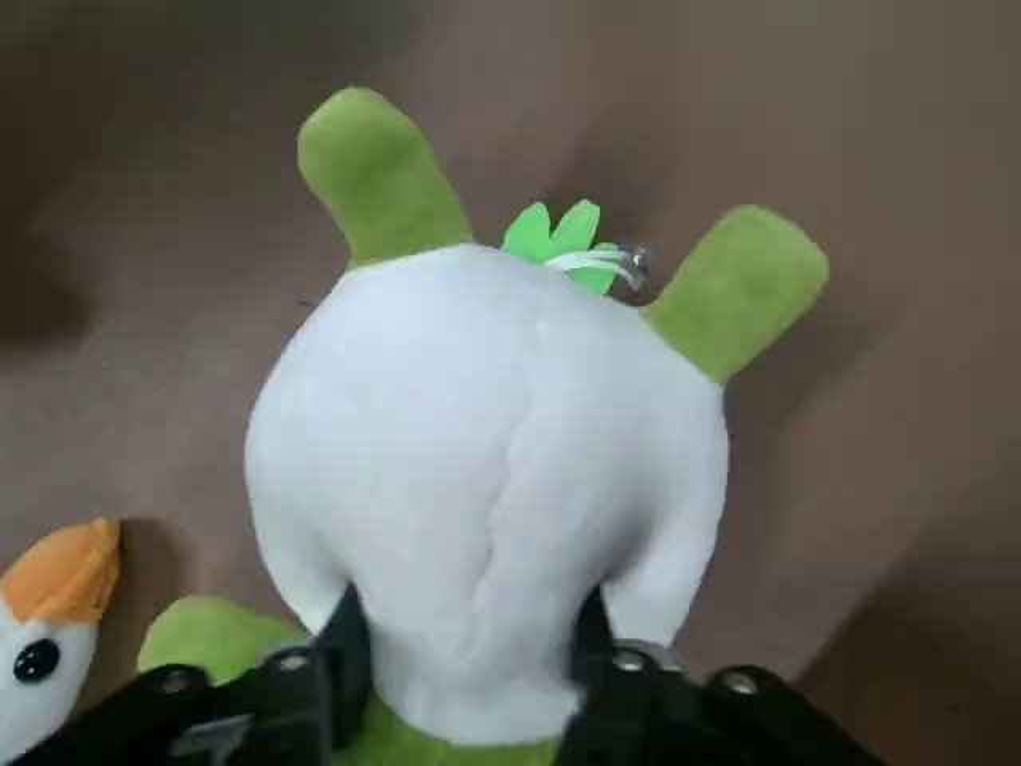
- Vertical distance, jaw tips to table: 0.061 meters
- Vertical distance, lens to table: 0.220 meters
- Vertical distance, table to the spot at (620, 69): 0.000 meters
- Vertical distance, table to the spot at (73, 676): 0.025 meters
